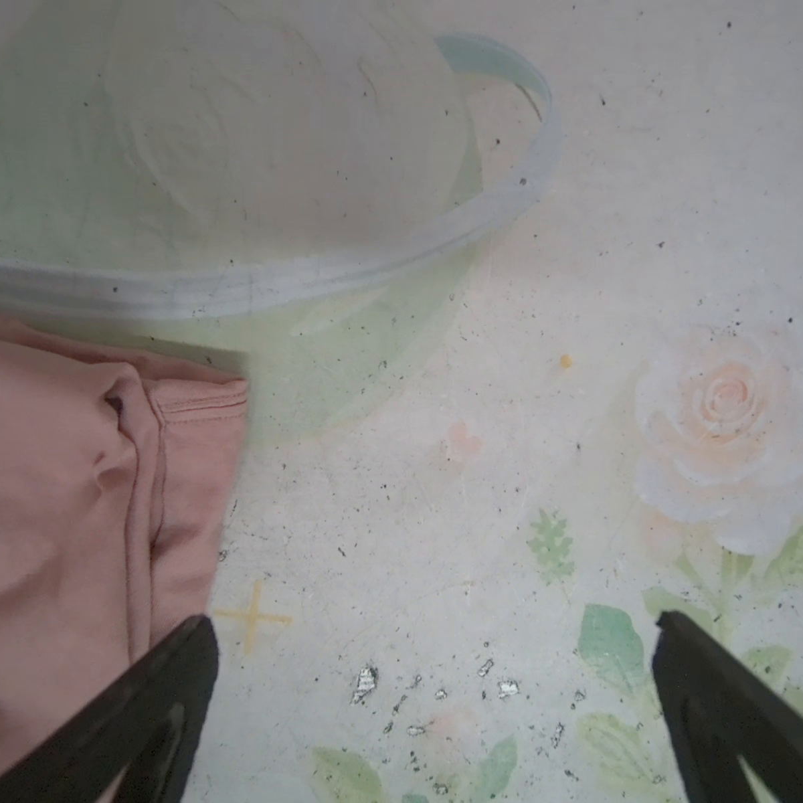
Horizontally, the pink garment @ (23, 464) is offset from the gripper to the left.
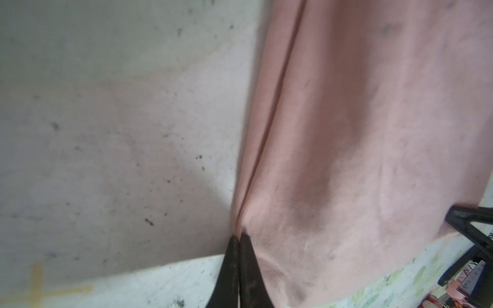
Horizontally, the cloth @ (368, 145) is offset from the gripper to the right.
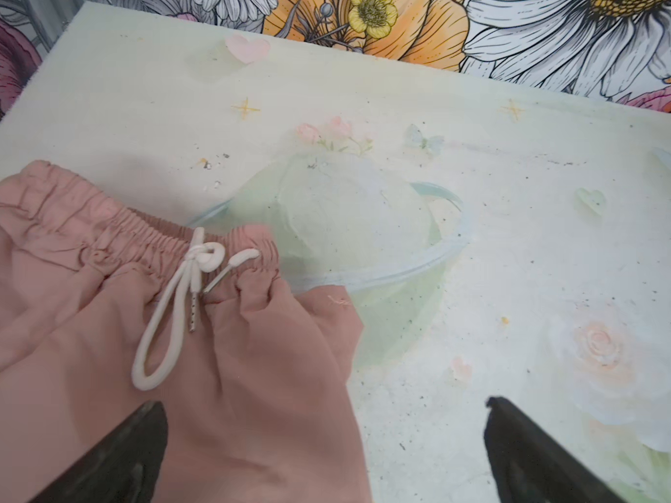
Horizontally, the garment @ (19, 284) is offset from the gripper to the left.
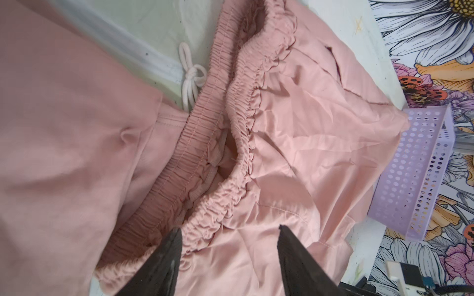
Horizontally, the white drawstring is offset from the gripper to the left.
